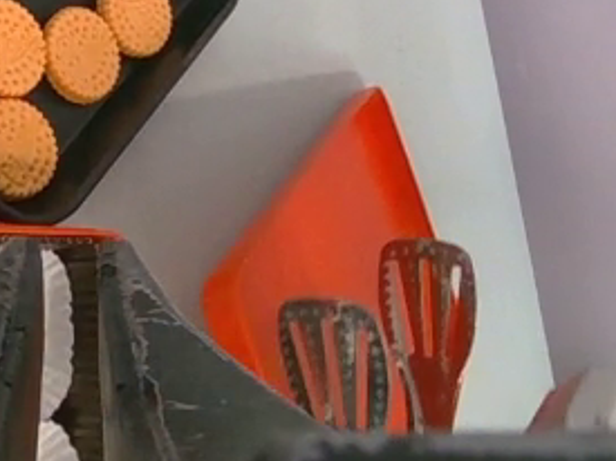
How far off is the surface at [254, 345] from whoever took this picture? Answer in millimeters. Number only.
565
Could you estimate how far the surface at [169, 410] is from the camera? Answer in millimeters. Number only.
83
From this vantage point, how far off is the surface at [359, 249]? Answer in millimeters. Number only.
659
